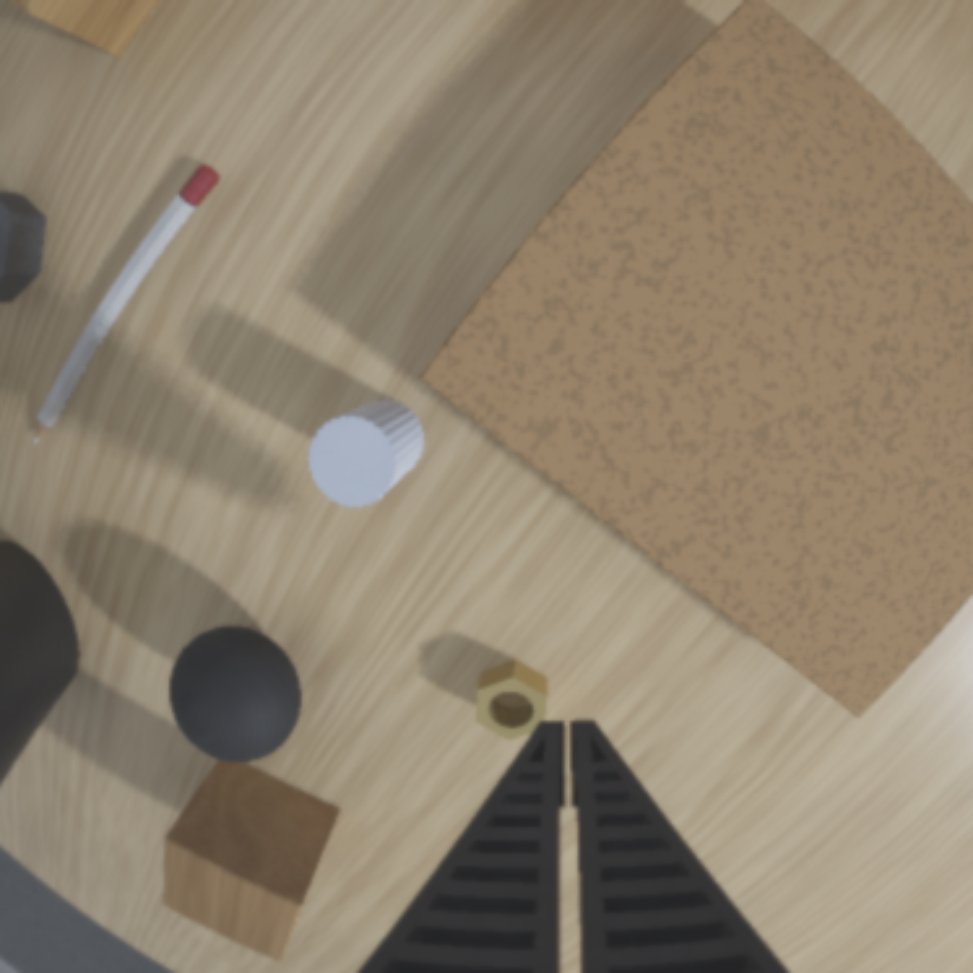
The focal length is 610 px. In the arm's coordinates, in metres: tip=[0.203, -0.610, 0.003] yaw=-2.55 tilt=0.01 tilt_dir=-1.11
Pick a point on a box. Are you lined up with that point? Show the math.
Box: at (781, 360)
Going straight down, the gripper lands at: (565, 634)
Gap right in the picture ≈ 0.048 m
Gap up in the picture ≈ 0.075 m
Picture right, in the arm's axes = (cos(yaw), sin(yaw)) = (cos(-2.55), sin(-2.55)) = (-0.830, -0.558)
Picture up, in the arm's axes = (-sin(yaw), cos(yaw)) = (0.558, -0.830)
Move = gap right × picture right + gap up × picture up = 0.048 × (-0.830, -0.558) + 0.075 × (0.558, -0.830) = (0.002, -0.089) m
Goal = tip + move = (0.203, -0.610) + (0.002, -0.089) = (0.205, -0.699) m
Length of the move = √(0.002² + (-0.089)²) = 0.089 m
Lined up (within 0.02 m)? 0.089 ≥ 0.02, so no
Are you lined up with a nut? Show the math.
Nut: at (503, 714)
Going straight down, the gripper lands at: (565, 634)
Gap right in the picture ≈ -0.019 m
Gap up in the picture ≈ -0.025 m
Picture right, in the arm's axes = (cos(yaw), sin(yaw)) = (cos(-2.55), sin(-2.55)) = (-0.830, -0.558)
Picture up, in the arm's axes = (-sin(yaw), cos(yaw)) = (0.558, -0.830)
Move = gap right × picture right + gap up × picture up = -0.019 × (-0.830, -0.558) + (-0.025) × (0.558, -0.830) = (0.002, 0.031) m
Goal = tip + move = (0.203, -0.610) + (0.002, 0.031) = (0.205, -0.579) m
Length of the move = √(0.002² + 0.031²) = 0.031 m
Lined up (within 0.02 m)? 0.031 ≥ 0.02, so no
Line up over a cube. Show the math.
Cube: at (245, 857)
Going straight down, the gripper lands at: (565, 634)
Gap right in the picture ≈ -0.100 m
Gap up in the picture ≈ -0.062 m
Picture right, in the arm's axes = (cos(yaw), sin(yaw)) = (cos(-2.55), sin(-2.55)) = (-0.830, -0.558)
Picture up, in the arm's axes = (-sin(yaw), cos(yaw)) = (0.558, -0.830)
Move = gap right × picture right + gap up × picture up = -0.100 × (-0.830, -0.558) + (-0.062) × (0.558, -0.830) = (0.048, 0.107) m
Goal = tip + move = (0.203, -0.610) + (0.048, 0.107) = (0.251, -0.503) m
Length of the move = √(0.048² + 0.107²) = 0.117 m
Already lined up (within 0.02 m)? 0.117 ≥ 0.02, so no
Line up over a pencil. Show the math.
Pencil: at (126, 292)
Going straight down, the gripper lands at: (565, 634)
Gap right in the picture ≈ -0.121 m
Gap up in the picture ≈ 0.103 m
Picture right, in the arm's axes = (cos(yaw), sin(yaw)) = (cos(-2.55), sin(-2.55)) = (-0.830, -0.558)
Picture up, in the arm's axes = (-sin(yaw), cos(yaw)) = (0.558, -0.830)
Move = gap right × picture right + gap up × picture up = -0.121 × (-0.830, -0.558) + 0.103 × (0.558, -0.830) = (0.158, -0.018) m
Goal = tip + move = (0.203, -0.610) + (0.158, -0.018) = (0.361, -0.628) m
Length of the move = √(0.158² + (-0.018)²) = 0.159 m
Already lined up (within 0.02 m)? 0.159 ≥ 0.02, so no
